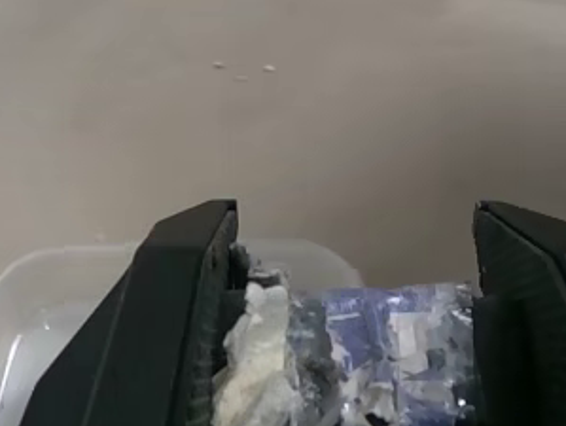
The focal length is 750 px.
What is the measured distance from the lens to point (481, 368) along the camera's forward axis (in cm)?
8.1

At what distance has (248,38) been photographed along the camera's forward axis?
28.6 centimetres

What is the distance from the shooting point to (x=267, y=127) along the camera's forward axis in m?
0.25

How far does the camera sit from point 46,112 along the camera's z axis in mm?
248

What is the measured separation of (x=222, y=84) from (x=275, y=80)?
0.062 feet

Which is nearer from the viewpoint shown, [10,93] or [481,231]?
[481,231]

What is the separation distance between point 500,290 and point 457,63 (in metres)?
0.20

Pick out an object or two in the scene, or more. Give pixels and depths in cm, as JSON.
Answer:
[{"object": "crumpled wad", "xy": [345, 358], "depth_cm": 8.2}]

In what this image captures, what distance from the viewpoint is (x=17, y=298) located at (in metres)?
0.19

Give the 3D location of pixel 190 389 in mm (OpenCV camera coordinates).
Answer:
(-8, 15, 67)

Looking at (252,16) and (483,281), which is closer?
(483,281)

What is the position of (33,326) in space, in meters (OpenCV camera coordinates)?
(-0.060, 0.027, 0.182)

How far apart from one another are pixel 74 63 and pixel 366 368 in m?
0.22

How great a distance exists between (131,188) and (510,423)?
162 mm

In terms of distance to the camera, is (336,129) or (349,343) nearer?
(349,343)

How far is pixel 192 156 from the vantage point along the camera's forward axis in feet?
0.77

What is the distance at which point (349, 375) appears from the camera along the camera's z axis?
0.08 m

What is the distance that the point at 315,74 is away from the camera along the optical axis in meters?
0.27
